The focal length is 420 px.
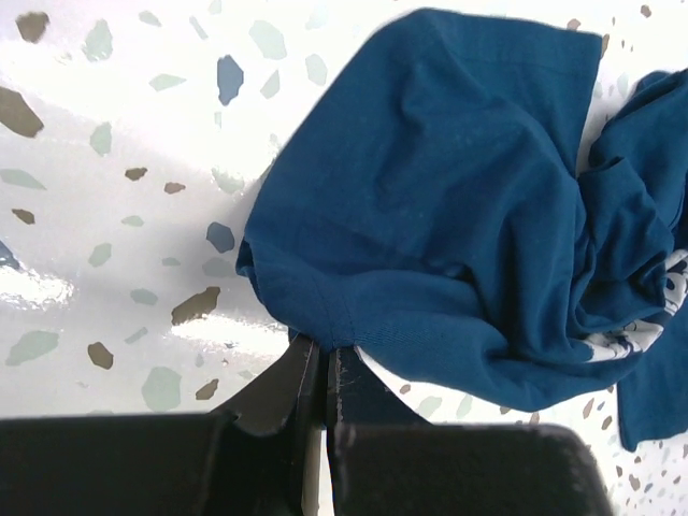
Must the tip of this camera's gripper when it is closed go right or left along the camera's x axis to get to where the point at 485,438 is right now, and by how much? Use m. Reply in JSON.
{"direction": "right", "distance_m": 0.019}

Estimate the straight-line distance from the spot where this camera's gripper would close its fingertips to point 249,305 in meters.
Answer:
0.080

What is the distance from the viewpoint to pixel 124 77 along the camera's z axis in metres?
0.174

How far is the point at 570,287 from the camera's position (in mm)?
291

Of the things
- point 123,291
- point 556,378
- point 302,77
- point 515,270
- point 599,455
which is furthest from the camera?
point 599,455

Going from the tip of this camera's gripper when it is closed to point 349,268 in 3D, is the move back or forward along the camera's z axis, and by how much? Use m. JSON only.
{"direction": "forward", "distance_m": 0.080}

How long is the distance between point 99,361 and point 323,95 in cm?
16.6

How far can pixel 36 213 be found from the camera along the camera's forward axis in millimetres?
168

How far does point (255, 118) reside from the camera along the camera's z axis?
201 mm

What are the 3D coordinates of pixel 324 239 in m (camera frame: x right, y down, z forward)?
(-0.014, -0.012, 0.223)

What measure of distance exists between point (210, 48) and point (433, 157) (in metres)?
0.126

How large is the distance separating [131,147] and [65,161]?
0.026 metres

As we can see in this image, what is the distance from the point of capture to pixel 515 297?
0.869 feet

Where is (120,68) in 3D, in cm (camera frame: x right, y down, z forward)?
(-9.6, -8.1, 17.3)

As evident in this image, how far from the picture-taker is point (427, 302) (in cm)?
24.1

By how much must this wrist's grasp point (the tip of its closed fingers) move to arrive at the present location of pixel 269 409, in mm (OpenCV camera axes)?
(-7, 2, -72)

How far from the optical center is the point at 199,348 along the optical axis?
207mm

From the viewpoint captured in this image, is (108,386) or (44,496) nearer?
(44,496)

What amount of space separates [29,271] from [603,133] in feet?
1.155

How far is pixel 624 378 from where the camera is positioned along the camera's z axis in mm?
383

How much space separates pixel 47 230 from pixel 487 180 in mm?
221

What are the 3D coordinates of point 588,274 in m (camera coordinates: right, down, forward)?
(0.168, 0.009, 0.293)

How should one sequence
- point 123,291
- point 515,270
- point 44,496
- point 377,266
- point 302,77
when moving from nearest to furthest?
point 44,496, point 123,291, point 302,77, point 377,266, point 515,270

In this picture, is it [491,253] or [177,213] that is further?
[491,253]

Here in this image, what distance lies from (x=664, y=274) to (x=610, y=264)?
4.5 centimetres

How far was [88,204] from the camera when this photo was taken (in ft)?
0.577

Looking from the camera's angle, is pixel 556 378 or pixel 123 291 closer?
pixel 123 291
